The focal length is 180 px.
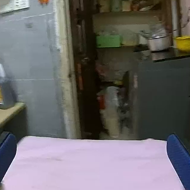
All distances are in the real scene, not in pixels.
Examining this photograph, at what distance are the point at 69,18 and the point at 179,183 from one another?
765 mm

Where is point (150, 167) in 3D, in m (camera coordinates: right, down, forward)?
(0.141, 0.186, 0.424)

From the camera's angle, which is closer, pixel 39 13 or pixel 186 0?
pixel 39 13

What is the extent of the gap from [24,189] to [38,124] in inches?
23.06

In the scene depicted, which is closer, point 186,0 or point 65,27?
point 65,27

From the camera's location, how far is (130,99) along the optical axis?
1.610 meters

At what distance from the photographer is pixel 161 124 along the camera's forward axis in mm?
1246

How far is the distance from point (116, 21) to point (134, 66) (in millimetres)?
902

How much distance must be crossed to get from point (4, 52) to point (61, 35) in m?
0.314

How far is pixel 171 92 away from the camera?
115.2cm

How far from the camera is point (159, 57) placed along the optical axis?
1164 millimetres

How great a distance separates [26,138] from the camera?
581 millimetres

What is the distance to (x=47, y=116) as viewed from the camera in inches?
35.66

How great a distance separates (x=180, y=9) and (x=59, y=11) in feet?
4.523

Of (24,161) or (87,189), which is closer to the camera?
(87,189)

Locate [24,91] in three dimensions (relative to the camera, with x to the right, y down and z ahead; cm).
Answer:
(-35.3, -1.5, 87.6)

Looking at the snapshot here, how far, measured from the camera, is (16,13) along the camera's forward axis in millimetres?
746

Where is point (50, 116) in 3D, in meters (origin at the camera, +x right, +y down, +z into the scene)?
(-0.225, 0.113, 0.905)

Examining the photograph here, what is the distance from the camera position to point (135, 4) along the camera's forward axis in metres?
1.829

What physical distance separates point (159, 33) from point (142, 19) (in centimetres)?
28.0

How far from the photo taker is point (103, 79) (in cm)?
196.2

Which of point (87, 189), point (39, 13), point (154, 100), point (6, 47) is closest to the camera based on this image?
point (87, 189)

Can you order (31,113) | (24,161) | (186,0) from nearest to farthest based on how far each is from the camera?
(24,161), (31,113), (186,0)
